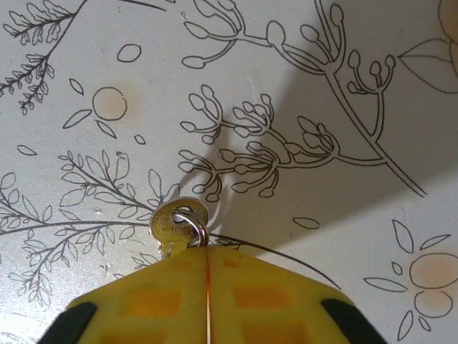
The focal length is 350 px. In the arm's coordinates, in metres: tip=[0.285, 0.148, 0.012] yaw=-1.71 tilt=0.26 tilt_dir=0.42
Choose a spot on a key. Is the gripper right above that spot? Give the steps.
Key: at (178, 225)
Going straight down, the gripper lands at: (208, 260)
Error right in the picture: about -0.008 m
Error up in the picture: about 0.010 m
Picture right, in the arm's axes = (cos(yaw), sin(yaw)) = (cos(-1.71), sin(-1.71)) = (-0.139, -0.990)
Picture up, in the arm's axes = (-sin(yaw), cos(yaw)) = (0.990, -0.139)
Move = error right * picture right + error up * picture up = -0.008 * (-0.139, -0.990) + 0.010 * (0.990, -0.139) = (0.011, 0.007) m
Target = tip + move = (0.285, 0.148) + (0.011, 0.007) = (0.296, 0.155) m
Distance to move = sqrt(0.011^2 + 0.007^2) = 0.013 m
Lined up (within 0.02 m)? 0.013 < 0.02, so yes
